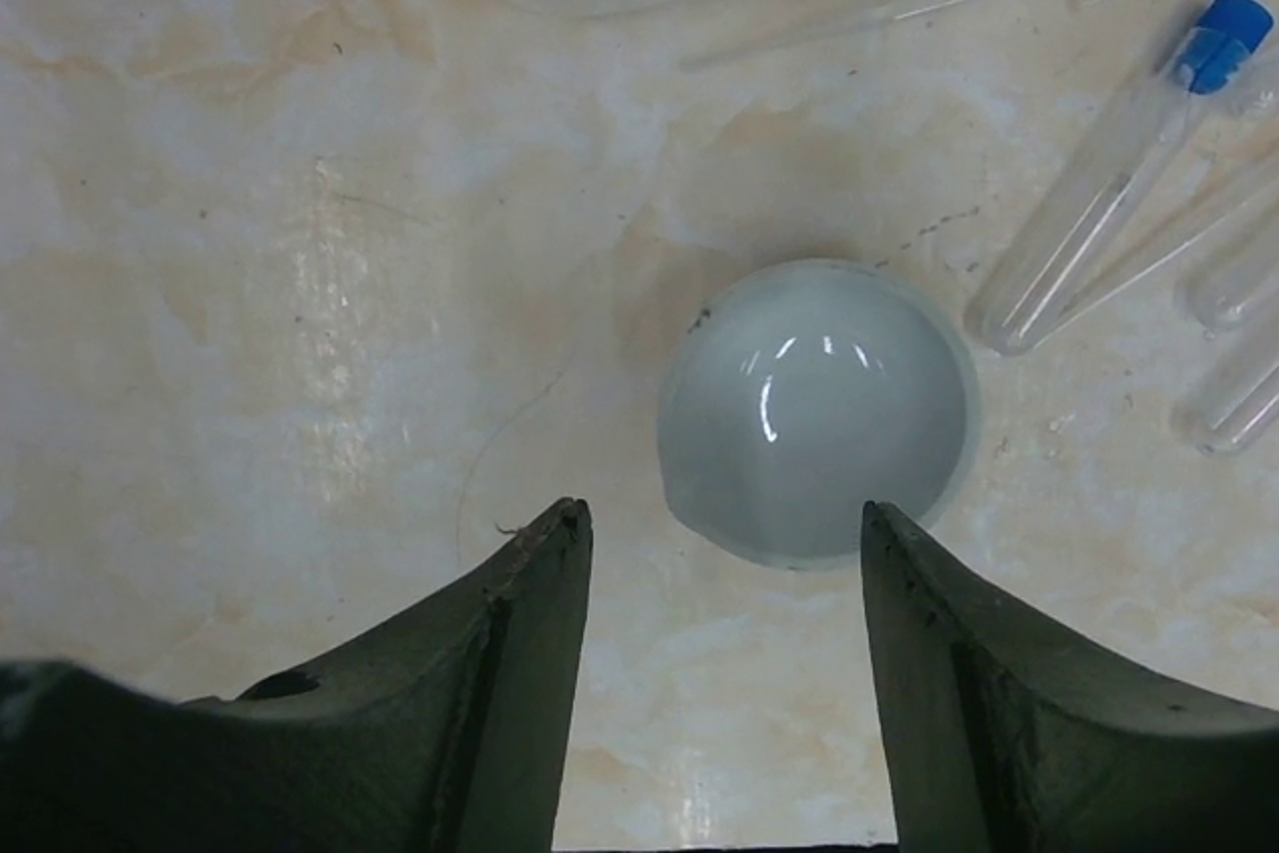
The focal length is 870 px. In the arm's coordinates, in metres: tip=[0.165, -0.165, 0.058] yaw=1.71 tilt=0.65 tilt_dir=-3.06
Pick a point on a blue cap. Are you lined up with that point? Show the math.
Blue cap: pixel (1231, 29)
Where the gripper would land if lowered vertically: (708, 422)
Gap right in the image ~ 0.107 m
Gap up in the image ~ 0.082 m
Image right, in the arm's axes = (cos(yaw), sin(yaw)) = (cos(1.71), sin(1.71)) = (-0.139, 0.990)
Image up, in the arm's axes = (-sin(yaw), cos(yaw)) = (-0.990, -0.139)
Move = gap right * image right + gap up * image up = 0.107 * (-0.139, 0.990) + 0.082 * (-0.990, -0.139) = (-0.096, 0.095) m
Goal = tip + move = (0.165, -0.165) + (-0.096, 0.095) = (0.069, -0.070) m
Distance to move = sqrt((-0.096)**2 + 0.095**2) = 0.135 m
Lined up (within 0.02 m)? 0.135 >= 0.02, so no
